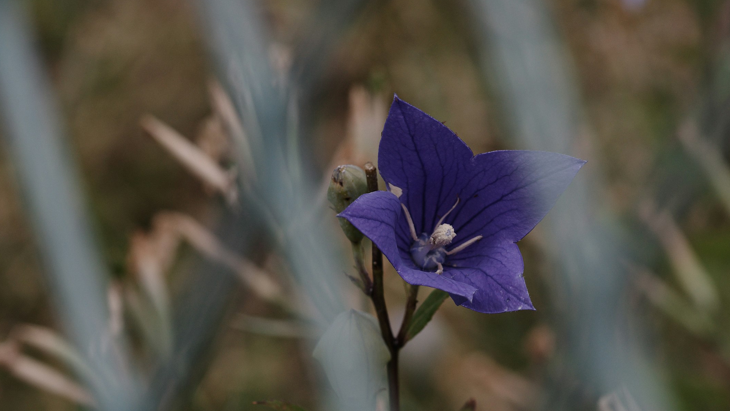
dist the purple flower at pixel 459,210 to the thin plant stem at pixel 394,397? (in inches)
2.0 inches
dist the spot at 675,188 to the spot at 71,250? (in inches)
8.4 inches
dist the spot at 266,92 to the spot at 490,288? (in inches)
5.0 inches
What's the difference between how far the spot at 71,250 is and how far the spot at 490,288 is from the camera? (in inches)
7.6 inches
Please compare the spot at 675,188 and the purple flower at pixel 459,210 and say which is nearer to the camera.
the purple flower at pixel 459,210
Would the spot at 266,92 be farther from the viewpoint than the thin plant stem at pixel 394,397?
yes
